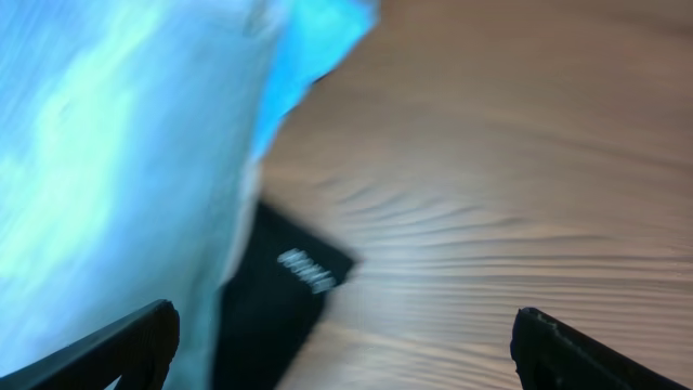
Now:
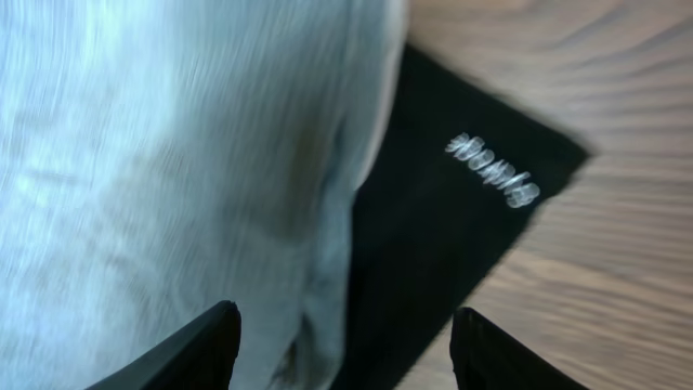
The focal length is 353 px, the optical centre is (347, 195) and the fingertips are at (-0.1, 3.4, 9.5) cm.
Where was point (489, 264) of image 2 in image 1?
[305, 334]
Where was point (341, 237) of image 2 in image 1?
[208, 316]
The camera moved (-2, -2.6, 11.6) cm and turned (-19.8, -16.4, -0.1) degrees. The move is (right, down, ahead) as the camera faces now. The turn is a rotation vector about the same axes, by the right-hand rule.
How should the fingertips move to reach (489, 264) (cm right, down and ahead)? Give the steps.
In image 1: (305, 334)
Lens distortion: small
Corrected for the turn = (305, 334) rotated by (19.8, 16.4, 0.1) degrees = (407, 205)
Disparity in x = 407 - 489 = -82 px
Pixels from centre = 407 - 347 = 60 px
Depth = (focal length * move right - pixels from centre * move ahead) / disparity = (353 * (-2) - 60 * 11.6) / (-82) = (-706 - 696) / (-82) = -1402 / (-82) = 17.1 cm
Right of the camera = (x - centre x) * depth / focal length = (489 - 347) * 17.1 / 353 = 6.9 cm
Down from the camera = (y - centre y) * depth / focal length = (264 - 195) * 17.1 / 353 = 3.3 cm
Offset = (right, down, depth) - fingertips = (6.9, 3.3, 17.1) - (-0.1, 3.4, 9.5) = (7.0, -0.1, 7.6) cm
Between the fingers? no
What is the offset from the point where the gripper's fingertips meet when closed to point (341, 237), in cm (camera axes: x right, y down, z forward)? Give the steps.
In image 1: (208, 316)
Lens distortion: small
Corrected for the turn = (208, 316) rotated by (19.8, 16.4, 0.1) degrees = (320, 185)
Disparity in y = 185 - 237 = -52 px
Pixels from centre = 185 - 195 = -10 px
Depth = (focal length * move down - pixels from centre * move ahead) / disparity = (353 * (-2.6) - (-10) * 11.6) / (-52) = (-917.8 - (-116)) / (-52) = -801.8 / (-52) = 15.4 cm
Right of the camera = (x - centre x) * depth / focal length = (341 - 347) * 15.4 / 353 = -0.3 cm
Down from the camera = (y - centre y) * depth / focal length = (237 - 195) * 15.4 / 353 = 1.8 cm
Offset = (right, down, depth) - fingertips = (-0.3, 1.8, 15.4) - (-0.1, 3.4, 9.5) = (-0.2, -1.6, 5.9) cm
Between the fingers? no
